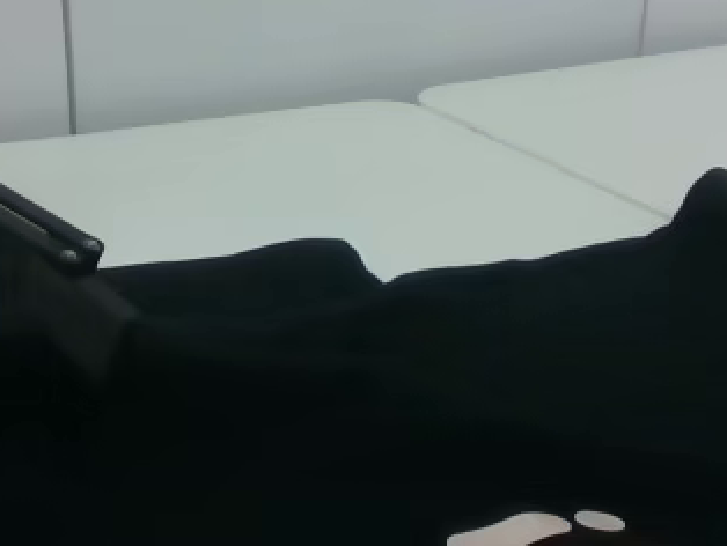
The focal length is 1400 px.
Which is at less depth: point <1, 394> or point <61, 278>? Point <61, 278>.
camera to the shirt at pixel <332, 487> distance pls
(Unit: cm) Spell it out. Forty-one centimetres.
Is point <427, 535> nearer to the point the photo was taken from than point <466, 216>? Yes.
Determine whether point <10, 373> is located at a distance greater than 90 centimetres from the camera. No.
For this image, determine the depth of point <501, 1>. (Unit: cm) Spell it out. Ninety centimetres.
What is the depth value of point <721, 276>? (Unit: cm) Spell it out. Fifty-seven centimetres.
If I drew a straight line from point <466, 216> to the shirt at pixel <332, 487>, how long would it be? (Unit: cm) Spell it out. Twenty-six centimetres.
